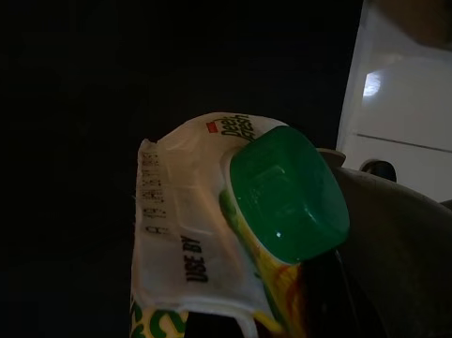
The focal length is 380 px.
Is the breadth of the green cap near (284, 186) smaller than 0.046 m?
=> Yes.
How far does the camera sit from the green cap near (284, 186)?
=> 6.8 cm.
